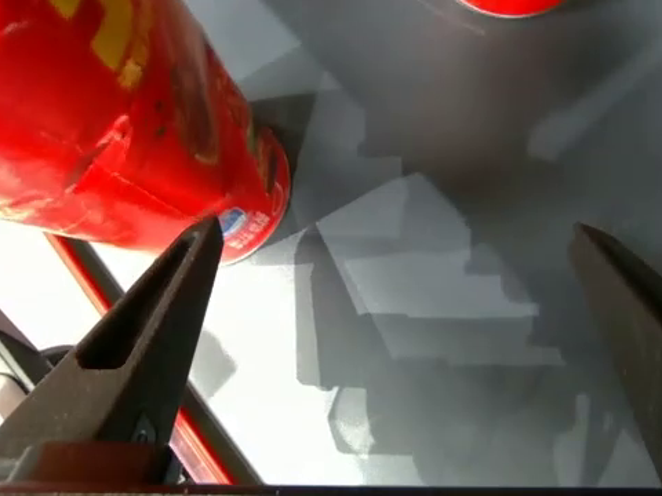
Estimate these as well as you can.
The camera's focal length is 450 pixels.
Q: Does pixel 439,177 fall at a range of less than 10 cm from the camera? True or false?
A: false
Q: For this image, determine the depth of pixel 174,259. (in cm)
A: 10.6
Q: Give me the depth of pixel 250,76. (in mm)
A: 207
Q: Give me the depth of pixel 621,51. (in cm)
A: 18.7
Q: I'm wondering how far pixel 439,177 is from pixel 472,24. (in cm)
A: 7.5
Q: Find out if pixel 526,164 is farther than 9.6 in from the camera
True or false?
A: false
